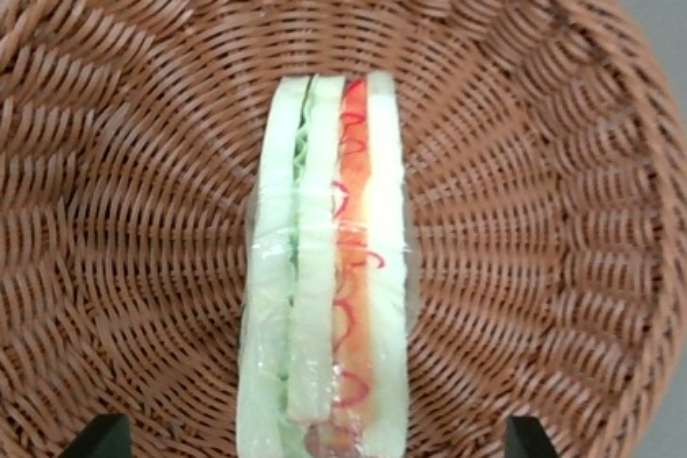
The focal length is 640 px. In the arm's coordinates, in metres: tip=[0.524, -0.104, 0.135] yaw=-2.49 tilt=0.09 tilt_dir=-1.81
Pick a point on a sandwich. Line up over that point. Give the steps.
Sandwich: pixel (328, 293)
Spot straight below the gripper: (322, 408)
Offset right in the image ~ 0.002 m
Offset up in the image ~ 0.027 m
Image right, in the arm's axes = (cos(yaw), sin(yaw)) = (cos(-2.49), sin(-2.49)) = (-0.795, -0.606)
Image up, in the arm's axes = (-sin(yaw), cos(yaw)) = (0.606, -0.795)
Move = offset right * image right + offset up * image up = 0.002 * (-0.795, -0.606) + 0.027 * (0.606, -0.795) = (0.015, -0.023) m
New position = tip + move = (0.524, -0.104) + (0.015, -0.023) = (0.539, -0.127) m
Length of the move = sqrt(0.015**2 + (-0.023)**2) = 0.027 m
Lined up before moving (within 0.02 m)? 0.027 >= 0.02, so no
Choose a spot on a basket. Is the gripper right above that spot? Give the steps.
Basket: pixel (56, 232)
Spot straight below the gripper: (322, 408)
Offset right in the image ~ -0.114 m
Offset up in the image ~ 0.038 m
Image right, in the arm's axes = (cos(yaw), sin(yaw)) = (cos(-2.49), sin(-2.49)) = (-0.795, -0.606)
Image up, in the arm's axes = (-sin(yaw), cos(yaw)) = (0.606, -0.795)
Move = offset right * image right + offset up * image up = -0.114 * (-0.795, -0.606) + 0.038 * (0.606, -0.795) = (0.114, 0.039) m
New position = tip + move = (0.524, -0.104) + (0.114, 0.039) = (0.638, -0.065) m
Length of the move = sqrt(0.114**2 + 0.039**2) = 0.120 m
Lined up (within 0.02 m)? 0.120 >= 0.02, so no
